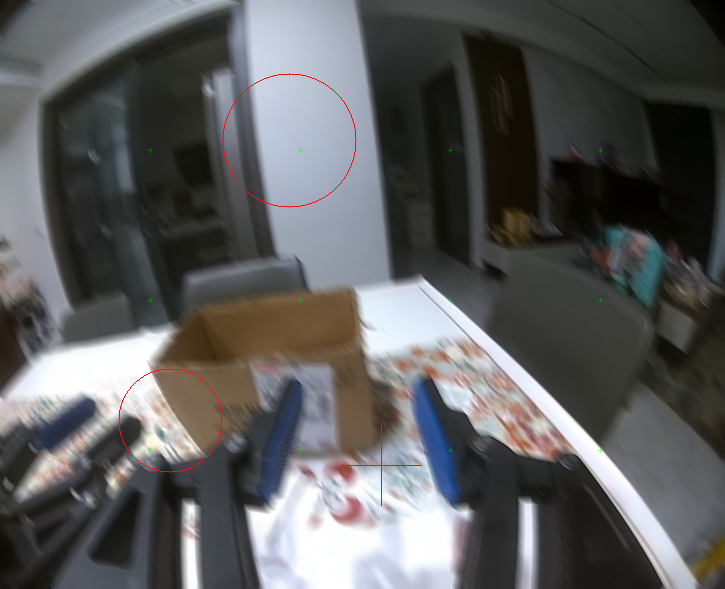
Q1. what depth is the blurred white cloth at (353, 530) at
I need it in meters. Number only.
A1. 0.22

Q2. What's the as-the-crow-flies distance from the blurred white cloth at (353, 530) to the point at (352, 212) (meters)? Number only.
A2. 1.41

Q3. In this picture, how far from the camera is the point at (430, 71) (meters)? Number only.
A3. 2.56

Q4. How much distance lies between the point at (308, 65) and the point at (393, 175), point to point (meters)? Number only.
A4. 2.62

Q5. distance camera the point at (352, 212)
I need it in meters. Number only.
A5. 1.48

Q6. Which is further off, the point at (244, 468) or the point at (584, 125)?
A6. point at (584, 125)

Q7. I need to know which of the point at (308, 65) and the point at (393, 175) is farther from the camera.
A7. point at (393, 175)

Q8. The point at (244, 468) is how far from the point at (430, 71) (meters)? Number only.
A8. 3.62

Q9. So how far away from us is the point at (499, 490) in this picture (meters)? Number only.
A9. 0.06

